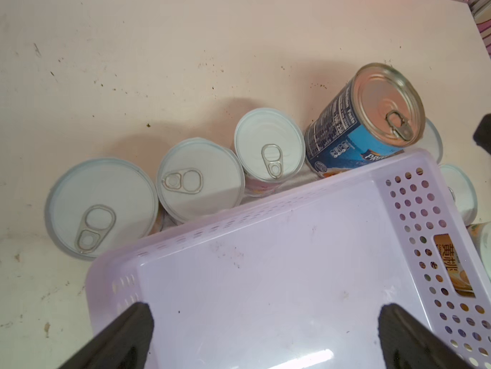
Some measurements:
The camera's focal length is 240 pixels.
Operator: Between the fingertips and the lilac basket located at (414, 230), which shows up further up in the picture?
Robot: In the picture, the lilac basket located at (414, 230) appears further up.
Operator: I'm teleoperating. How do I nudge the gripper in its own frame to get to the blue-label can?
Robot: About 8.9 cm to the right, 2.6 cm up and 15.8 cm forward.
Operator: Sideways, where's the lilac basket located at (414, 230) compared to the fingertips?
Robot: Close to 19.0 cm to the right.
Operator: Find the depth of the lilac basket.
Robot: The depth is 30.4 cm.
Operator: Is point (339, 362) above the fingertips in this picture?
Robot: No.
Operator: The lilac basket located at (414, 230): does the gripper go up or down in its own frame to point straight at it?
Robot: To aim directly at the lilac basket located at (414, 230), the end effector must shift, in its own frame, down.
